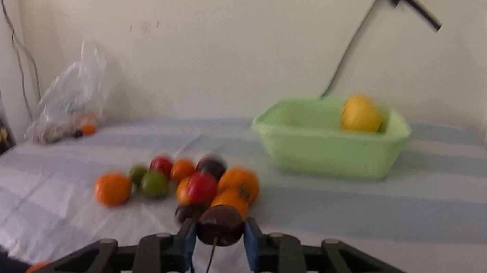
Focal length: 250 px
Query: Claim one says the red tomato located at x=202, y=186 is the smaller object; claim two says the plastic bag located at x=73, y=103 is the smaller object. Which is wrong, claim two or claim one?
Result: Claim two.
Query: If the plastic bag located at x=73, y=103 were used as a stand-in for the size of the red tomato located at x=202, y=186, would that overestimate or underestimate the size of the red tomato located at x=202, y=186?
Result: Overestimate.
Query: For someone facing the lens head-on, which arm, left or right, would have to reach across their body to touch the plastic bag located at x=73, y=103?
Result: Left.
